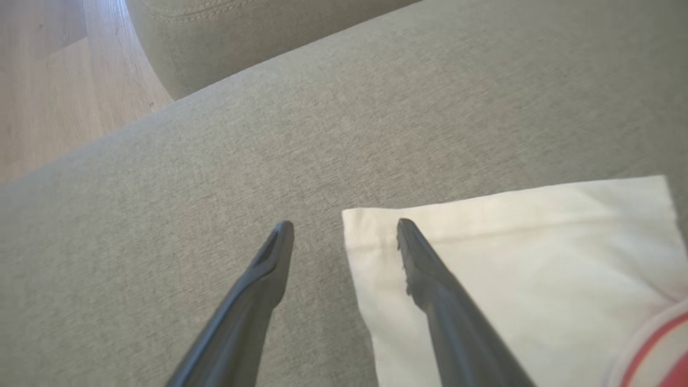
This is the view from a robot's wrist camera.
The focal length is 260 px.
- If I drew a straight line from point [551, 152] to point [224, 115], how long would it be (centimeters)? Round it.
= 18
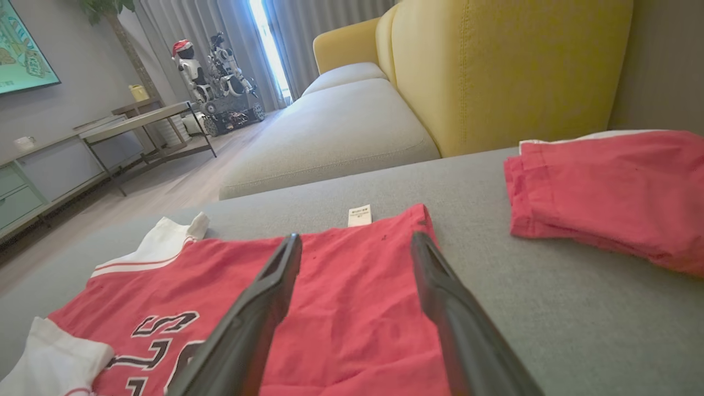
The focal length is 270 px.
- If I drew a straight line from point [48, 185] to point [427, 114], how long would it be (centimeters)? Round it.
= 256
